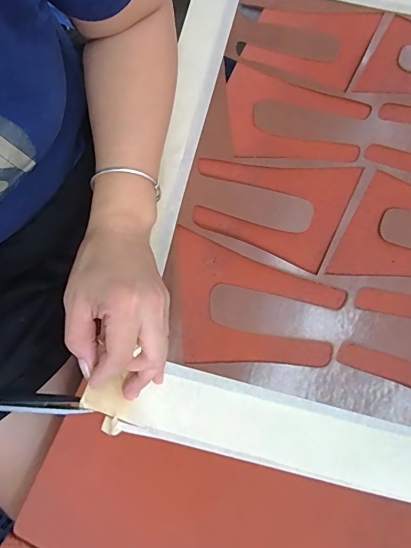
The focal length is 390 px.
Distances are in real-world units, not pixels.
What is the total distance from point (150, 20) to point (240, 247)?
20.9 cm

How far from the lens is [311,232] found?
362mm

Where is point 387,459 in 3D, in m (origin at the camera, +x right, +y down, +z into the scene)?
(0.142, 0.141, 0.335)

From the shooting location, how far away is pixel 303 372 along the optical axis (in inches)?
13.59

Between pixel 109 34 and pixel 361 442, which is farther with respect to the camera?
pixel 361 442

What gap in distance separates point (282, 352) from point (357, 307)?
7.8 centimetres

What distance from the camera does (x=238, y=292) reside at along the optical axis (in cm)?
35.3

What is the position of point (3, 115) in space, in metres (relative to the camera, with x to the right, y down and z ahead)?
(-0.129, -0.102, 0.232)

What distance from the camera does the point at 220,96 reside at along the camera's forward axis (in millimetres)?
378

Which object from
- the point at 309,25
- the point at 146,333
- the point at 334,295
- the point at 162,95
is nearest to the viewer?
the point at 146,333

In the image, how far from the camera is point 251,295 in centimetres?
35.4

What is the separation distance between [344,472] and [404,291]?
0.155 metres

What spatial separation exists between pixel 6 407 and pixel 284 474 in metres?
0.215

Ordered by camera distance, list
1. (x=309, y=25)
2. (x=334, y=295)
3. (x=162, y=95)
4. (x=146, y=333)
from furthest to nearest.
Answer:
1. (x=309, y=25)
2. (x=334, y=295)
3. (x=162, y=95)
4. (x=146, y=333)

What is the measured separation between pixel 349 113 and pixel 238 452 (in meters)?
0.330

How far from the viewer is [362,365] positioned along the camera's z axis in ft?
1.139

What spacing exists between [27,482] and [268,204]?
0.349 metres

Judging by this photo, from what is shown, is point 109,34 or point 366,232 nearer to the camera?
point 109,34

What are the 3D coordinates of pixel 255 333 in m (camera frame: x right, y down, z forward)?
(0.043, 0.048, 0.349)

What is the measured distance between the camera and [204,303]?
0.350m

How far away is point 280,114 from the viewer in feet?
1.248

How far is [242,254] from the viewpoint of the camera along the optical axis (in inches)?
13.97

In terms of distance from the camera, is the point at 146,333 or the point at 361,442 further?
the point at 361,442
